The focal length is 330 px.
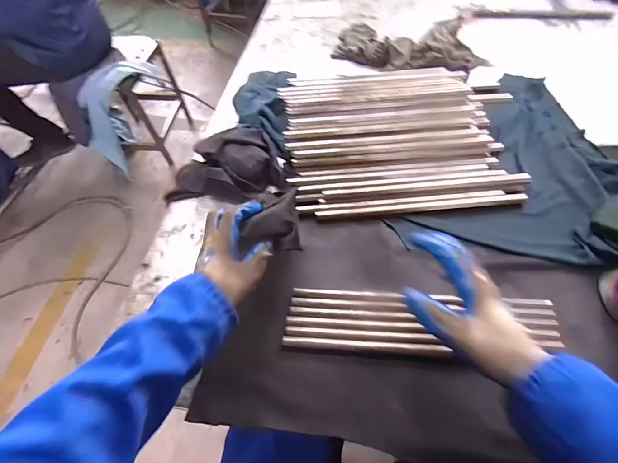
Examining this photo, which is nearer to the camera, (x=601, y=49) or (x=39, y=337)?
(x=601, y=49)

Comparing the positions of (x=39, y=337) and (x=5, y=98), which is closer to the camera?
(x=39, y=337)

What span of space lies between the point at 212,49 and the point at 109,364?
8.257 feet

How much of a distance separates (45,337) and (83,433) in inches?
52.33

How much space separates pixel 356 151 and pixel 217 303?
1.287 ft

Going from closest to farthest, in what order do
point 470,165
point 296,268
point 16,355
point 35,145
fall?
point 296,268 → point 470,165 → point 16,355 → point 35,145

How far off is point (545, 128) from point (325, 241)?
1.619 ft

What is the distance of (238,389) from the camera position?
42.5cm

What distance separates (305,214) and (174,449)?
92.1 cm

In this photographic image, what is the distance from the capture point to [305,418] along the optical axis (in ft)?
1.333

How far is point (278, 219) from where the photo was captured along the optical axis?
0.405 meters

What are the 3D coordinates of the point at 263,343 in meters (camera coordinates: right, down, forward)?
(-0.064, 0.158, 0.459)

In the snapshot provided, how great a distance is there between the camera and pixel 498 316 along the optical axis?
0.967 feet

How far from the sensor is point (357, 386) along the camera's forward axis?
422 millimetres

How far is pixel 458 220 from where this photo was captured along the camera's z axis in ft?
1.813

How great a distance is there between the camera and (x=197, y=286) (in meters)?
0.348

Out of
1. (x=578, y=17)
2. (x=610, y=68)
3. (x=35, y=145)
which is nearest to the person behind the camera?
(x=610, y=68)

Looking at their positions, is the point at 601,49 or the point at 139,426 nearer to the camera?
the point at 139,426

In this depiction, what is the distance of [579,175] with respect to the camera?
1.851ft

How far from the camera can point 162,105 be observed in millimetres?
1950

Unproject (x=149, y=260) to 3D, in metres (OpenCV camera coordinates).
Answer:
(-0.258, 0.047, 0.530)

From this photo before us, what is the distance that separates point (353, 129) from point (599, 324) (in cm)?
47.7

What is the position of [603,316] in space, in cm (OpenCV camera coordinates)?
(39.5, 11.4, 44.0)
